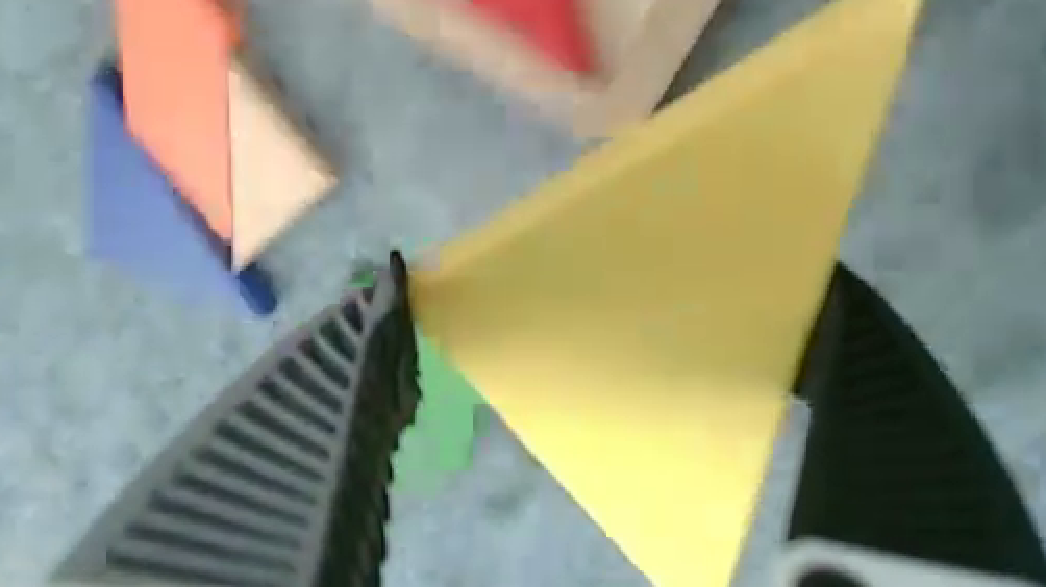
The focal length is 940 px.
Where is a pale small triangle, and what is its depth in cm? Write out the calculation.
Position in the image: (280, 161)
Edge pixels: (231, 162), (319, 159)
Size in the image = √((319 − 231)² + (162 − 159)²) = 88 px
True size ≈ 2.0 cm
Distance = focal length × true size / size in the image = 940 × 2.0 / 88 = 21.4 cm
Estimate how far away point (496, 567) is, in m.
0.231
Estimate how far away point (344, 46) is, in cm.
19.7
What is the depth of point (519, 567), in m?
0.229
